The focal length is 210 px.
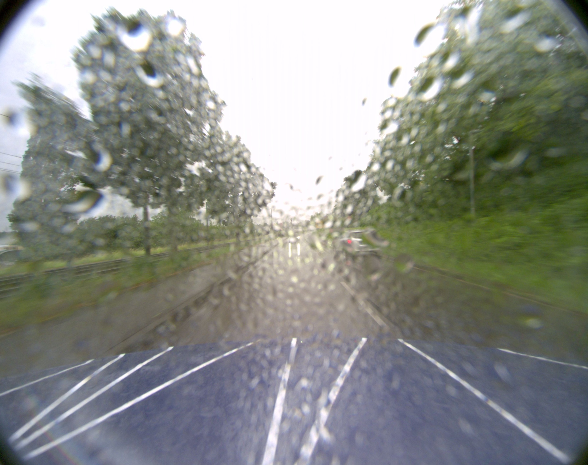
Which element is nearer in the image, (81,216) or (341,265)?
(341,265)

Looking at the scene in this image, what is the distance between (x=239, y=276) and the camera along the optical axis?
26.0 feet

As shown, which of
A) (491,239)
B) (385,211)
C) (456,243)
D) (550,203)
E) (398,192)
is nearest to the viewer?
(491,239)

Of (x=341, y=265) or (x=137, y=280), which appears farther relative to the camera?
(x=341, y=265)

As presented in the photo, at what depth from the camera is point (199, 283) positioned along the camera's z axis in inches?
252

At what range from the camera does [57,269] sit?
555 inches

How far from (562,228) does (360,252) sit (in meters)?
5.50

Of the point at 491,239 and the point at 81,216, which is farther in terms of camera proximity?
the point at 81,216

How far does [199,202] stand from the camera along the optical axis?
930cm

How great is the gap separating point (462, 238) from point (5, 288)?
20963 mm

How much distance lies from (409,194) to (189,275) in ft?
74.5

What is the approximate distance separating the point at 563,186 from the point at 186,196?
17.4 metres

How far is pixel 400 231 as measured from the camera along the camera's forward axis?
605 inches

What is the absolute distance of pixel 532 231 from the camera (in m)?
6.57

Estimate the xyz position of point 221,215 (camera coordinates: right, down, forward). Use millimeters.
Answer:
(-6223, -1646, 17325)

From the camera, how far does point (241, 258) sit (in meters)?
12.0

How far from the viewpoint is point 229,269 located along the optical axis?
8828 millimetres

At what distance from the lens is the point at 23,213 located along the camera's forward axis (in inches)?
1866

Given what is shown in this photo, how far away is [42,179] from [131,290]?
69.0 metres

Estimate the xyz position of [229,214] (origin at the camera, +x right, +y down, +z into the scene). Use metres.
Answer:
(-5.76, -1.79, 18.15)

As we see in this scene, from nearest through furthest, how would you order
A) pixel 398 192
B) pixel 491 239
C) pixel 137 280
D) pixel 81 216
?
pixel 137 280 < pixel 491 239 < pixel 398 192 < pixel 81 216

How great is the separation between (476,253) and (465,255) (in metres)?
0.52

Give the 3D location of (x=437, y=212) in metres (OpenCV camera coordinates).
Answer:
(12.65, -2.00, 18.30)
